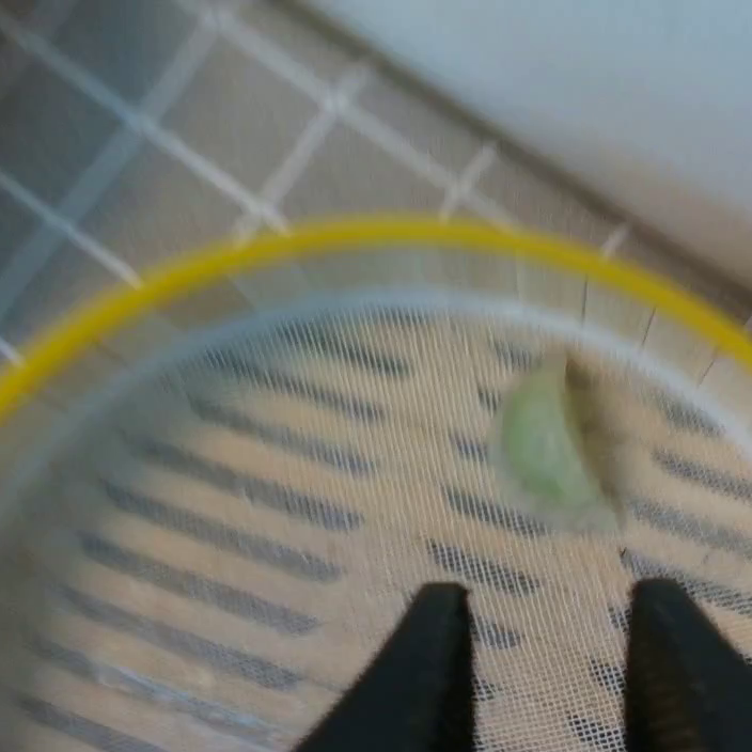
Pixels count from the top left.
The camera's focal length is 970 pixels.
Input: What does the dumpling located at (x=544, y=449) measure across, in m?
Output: 0.024
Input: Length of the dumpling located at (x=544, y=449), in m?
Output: 0.044
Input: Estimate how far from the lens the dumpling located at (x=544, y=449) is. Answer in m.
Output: 0.268
